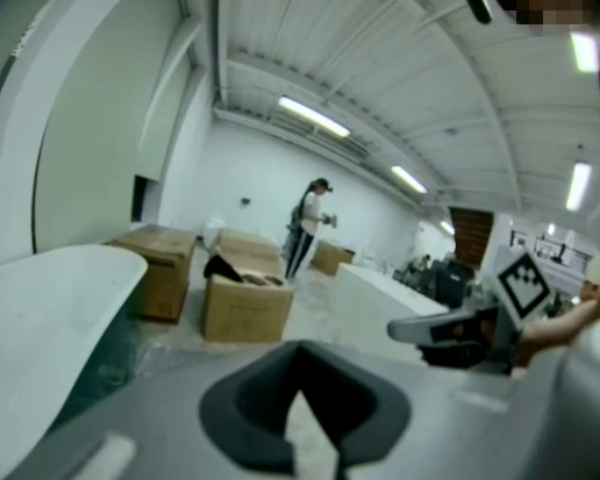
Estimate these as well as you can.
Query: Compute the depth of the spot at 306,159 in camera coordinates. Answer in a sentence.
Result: The distance from the camera to the spot at 306,159 is 382 cm.
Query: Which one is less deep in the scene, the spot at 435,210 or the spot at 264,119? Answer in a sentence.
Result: Between the spot at 435,210 and the spot at 264,119, the one more in the foreground is the spot at 264,119.
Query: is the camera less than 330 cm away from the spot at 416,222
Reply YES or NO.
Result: NO
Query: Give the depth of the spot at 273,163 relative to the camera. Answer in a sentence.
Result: Along the camera's viewing axis, the spot at 273,163 is 359 cm out.
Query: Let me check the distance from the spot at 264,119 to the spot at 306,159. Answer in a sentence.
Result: From the spot at 264,119 to the spot at 306,159 it is 125 cm.
